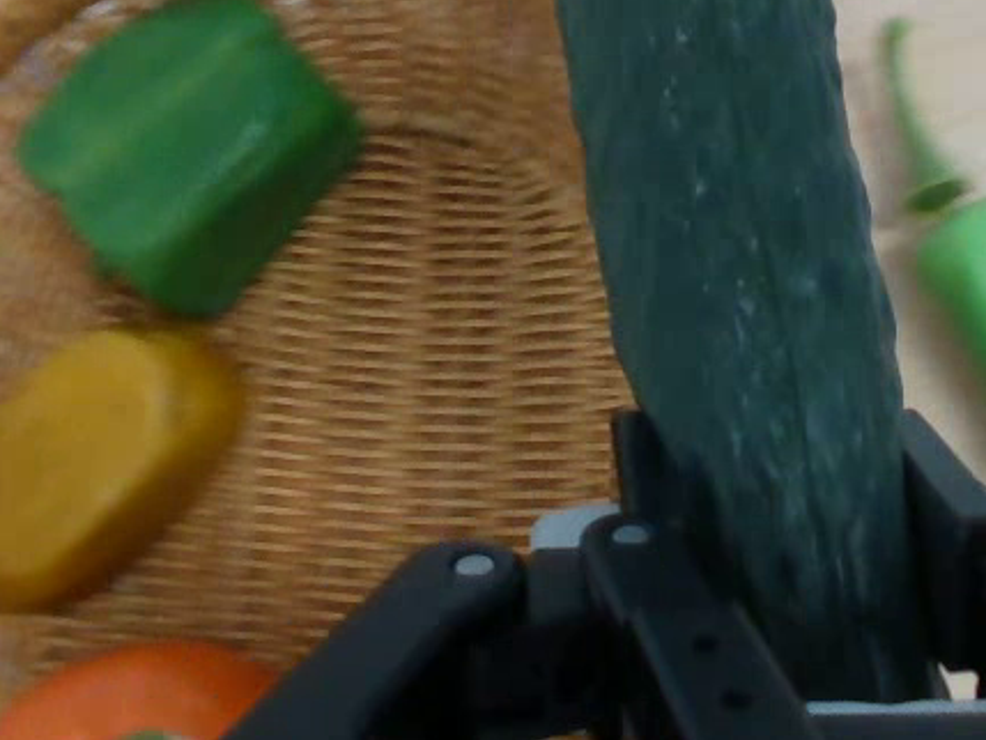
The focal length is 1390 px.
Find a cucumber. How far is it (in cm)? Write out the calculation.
Location: (732, 237)
Opposite edges: (601, 262), (870, 212)
Size in the image = √((870 - 601)² + (262 - 212)²) = 274 px
Physical size ≈ 3.3 cm
Distance from the camera = focal length · physical size / size in the image = 1390 · 3.3 / 274 = 16.7 cm
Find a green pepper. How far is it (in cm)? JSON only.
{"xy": [182, 173], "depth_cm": 34.5}
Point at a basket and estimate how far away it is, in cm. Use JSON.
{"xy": [387, 398], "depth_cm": 38.5}
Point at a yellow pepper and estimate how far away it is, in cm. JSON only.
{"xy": [86, 460], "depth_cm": 34.6}
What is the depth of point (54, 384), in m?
0.35
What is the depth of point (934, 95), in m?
0.37
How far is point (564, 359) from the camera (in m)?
0.38
